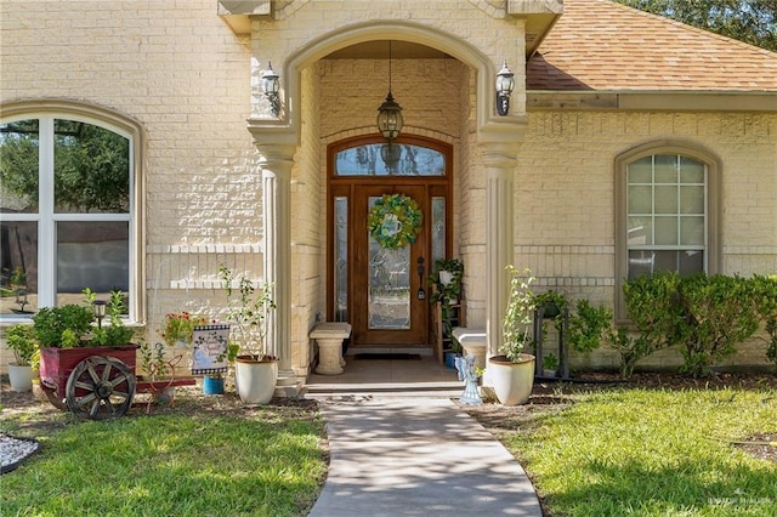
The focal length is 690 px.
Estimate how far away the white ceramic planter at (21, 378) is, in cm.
765.6
